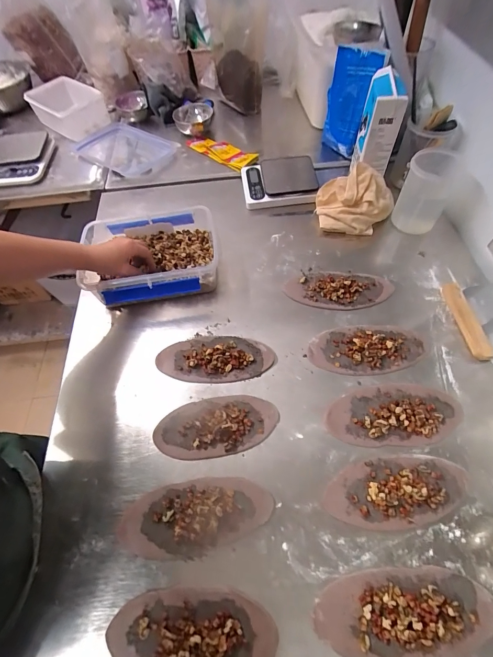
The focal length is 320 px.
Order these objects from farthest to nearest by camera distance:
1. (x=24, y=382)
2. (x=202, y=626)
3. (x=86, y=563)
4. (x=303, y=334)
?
1. (x=24, y=382)
2. (x=303, y=334)
3. (x=86, y=563)
4. (x=202, y=626)

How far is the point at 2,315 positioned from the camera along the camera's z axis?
4.637 feet

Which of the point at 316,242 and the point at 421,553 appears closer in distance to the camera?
the point at 421,553

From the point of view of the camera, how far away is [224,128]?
39.01 inches

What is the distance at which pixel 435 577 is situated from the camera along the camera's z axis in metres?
0.382

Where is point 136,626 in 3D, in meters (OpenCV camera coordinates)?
(-0.130, 0.352, 0.371)

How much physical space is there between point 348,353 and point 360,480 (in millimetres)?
195

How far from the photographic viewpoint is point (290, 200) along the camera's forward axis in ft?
2.386

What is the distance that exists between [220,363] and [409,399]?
30.3 cm

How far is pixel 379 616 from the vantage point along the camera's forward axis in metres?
0.361

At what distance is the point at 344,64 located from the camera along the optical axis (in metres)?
0.663

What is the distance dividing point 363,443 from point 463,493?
0.137m

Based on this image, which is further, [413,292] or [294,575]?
[413,292]

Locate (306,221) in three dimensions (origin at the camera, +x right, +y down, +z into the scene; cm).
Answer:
(13.7, -24.4, 71.8)

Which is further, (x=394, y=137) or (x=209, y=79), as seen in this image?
(x=209, y=79)

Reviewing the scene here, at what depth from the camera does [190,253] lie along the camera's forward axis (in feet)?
2.062

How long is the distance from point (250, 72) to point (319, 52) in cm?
22.1

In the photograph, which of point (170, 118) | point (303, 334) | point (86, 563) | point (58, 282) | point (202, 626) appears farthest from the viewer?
point (58, 282)

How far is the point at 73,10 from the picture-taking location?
898 millimetres

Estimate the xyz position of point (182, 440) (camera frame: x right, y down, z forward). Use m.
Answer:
(-0.097, 0.170, 0.479)

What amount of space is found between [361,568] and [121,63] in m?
1.345

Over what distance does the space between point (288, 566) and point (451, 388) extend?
35.6cm

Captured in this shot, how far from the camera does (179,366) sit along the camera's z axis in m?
0.540
